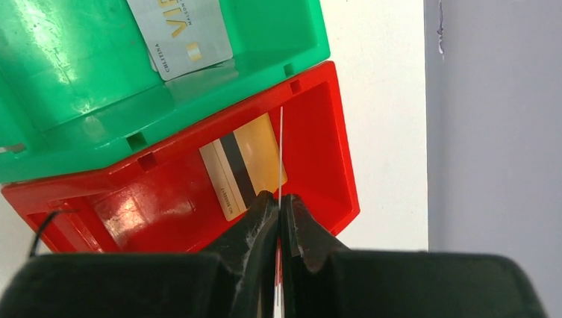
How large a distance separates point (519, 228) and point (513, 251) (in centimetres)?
3.9

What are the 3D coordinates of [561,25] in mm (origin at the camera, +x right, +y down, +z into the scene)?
(280, -133, 315)

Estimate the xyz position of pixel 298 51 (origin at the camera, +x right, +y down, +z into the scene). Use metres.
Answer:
(0.011, -0.063, 0.189)

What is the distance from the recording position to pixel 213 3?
0.217 meters

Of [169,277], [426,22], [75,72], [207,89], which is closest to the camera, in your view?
[169,277]

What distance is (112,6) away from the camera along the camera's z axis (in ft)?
0.608

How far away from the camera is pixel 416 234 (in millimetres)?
490

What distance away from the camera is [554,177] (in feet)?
1.203

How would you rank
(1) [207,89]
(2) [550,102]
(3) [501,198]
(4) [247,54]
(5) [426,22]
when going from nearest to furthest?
(1) [207,89]
(4) [247,54]
(2) [550,102]
(5) [426,22]
(3) [501,198]

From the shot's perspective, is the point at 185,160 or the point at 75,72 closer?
the point at 75,72

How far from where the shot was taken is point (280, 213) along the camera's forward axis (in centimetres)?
12.2

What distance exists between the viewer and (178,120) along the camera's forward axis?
0.147 meters

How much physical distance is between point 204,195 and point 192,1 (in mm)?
137

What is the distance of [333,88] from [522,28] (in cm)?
28.5

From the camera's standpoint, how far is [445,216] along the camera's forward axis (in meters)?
0.505

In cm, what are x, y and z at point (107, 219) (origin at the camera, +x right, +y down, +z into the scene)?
(-11.3, 4.0, 20.9)

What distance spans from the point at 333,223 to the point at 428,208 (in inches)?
13.10

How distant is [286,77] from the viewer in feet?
0.592

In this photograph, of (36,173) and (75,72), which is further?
(75,72)

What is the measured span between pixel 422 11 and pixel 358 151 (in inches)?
7.42

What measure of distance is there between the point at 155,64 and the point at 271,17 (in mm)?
79

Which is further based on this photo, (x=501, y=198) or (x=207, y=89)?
(x=501, y=198)

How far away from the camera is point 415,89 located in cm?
40.5
